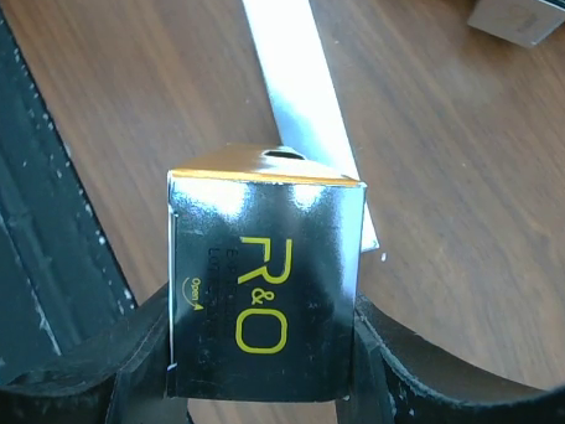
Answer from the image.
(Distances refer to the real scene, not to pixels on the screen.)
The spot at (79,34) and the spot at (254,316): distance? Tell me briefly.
About 32.3 centimetres.

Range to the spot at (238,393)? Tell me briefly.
Around 10.2 centimetres.

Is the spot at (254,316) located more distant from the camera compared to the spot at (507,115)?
no

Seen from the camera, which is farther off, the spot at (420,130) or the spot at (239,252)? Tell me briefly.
The spot at (420,130) is the more distant one.

